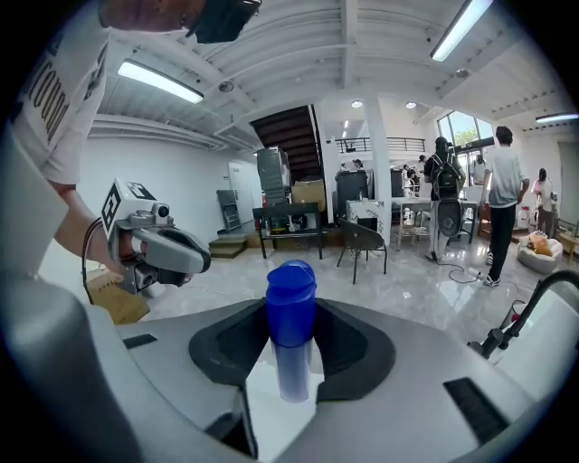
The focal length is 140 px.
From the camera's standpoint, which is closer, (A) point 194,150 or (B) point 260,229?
(B) point 260,229

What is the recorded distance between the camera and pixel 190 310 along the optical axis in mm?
1152

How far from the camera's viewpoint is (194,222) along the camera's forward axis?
8.446ft

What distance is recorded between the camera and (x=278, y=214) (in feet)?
6.54

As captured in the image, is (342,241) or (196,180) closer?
(342,241)

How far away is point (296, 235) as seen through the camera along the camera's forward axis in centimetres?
215.0

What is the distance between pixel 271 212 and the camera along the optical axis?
200.1cm

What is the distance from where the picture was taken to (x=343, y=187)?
7.648ft

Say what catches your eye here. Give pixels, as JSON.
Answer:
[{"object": "black faucet", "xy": [529, 311]}, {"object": "blue bottle", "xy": [292, 311]}]

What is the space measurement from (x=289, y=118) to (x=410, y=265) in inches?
131.63

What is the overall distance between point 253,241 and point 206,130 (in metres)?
2.83

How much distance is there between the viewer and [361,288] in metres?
1.26

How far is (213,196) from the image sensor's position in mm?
3051

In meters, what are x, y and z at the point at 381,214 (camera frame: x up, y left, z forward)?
(0.233, -1.175, 1.605)

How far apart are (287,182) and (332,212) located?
1.10 meters

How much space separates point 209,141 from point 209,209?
156.3 cm

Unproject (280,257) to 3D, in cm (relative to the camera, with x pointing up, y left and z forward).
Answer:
(-41.5, 19.5, 226.3)

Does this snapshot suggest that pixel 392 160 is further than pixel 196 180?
Yes
